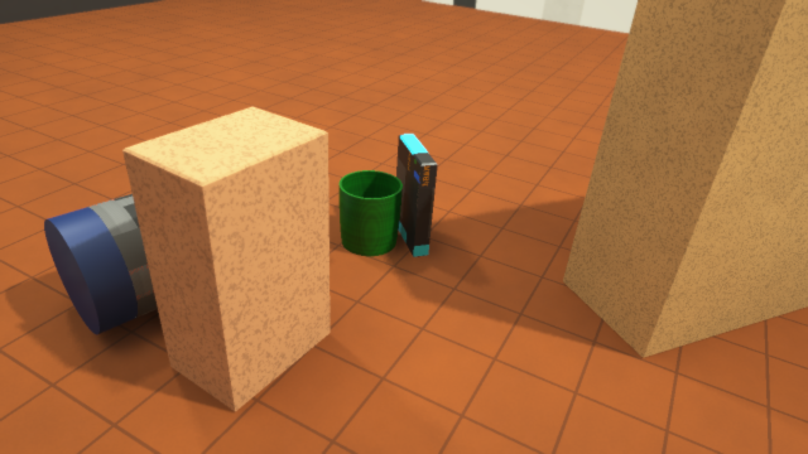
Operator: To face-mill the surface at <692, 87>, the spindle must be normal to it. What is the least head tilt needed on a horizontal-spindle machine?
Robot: Approx. 0 deg
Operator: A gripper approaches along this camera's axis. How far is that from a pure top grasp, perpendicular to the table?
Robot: Approx. 58 deg
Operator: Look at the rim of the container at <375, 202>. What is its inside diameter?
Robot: Approx. 3.1 centimeters
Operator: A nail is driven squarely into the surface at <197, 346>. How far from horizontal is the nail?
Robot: Approx. 0 deg
